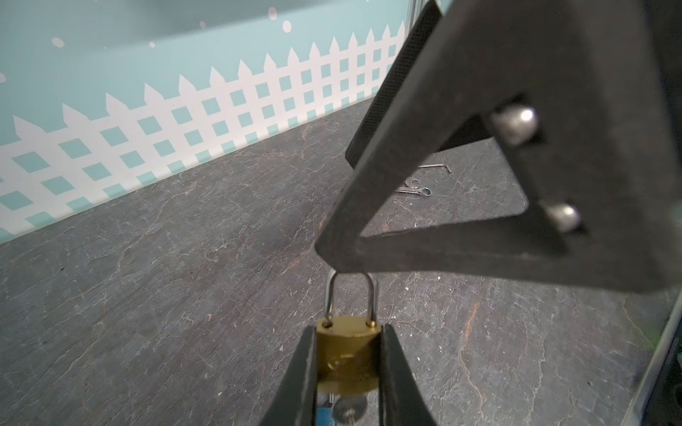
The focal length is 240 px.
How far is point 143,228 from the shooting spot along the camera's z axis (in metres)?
0.43

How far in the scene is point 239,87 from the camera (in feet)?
1.77

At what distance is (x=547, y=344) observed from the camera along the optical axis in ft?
0.98

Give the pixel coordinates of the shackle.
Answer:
[352,295]

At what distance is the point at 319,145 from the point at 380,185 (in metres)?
0.54

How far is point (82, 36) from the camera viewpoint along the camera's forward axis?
0.37 meters

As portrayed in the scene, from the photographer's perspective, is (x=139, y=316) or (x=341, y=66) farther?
(x=341, y=66)

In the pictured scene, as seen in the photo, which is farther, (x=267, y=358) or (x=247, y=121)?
(x=247, y=121)

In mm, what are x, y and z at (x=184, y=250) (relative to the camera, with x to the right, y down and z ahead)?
(-268, 69, 395)

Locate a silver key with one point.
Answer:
[348,407]

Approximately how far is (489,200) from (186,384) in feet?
1.76

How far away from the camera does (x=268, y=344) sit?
0.30m

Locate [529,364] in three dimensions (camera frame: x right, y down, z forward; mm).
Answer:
(222, 179, 287)

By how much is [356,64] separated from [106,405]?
2.576 feet

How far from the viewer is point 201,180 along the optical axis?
50.2 centimetres

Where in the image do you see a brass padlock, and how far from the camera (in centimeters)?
(348, 356), 7.9 centimeters

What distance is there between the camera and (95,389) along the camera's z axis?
0.915 feet

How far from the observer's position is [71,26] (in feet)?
1.17

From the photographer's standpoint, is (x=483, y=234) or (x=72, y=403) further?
(x=72, y=403)

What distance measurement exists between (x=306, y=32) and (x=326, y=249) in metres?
0.63
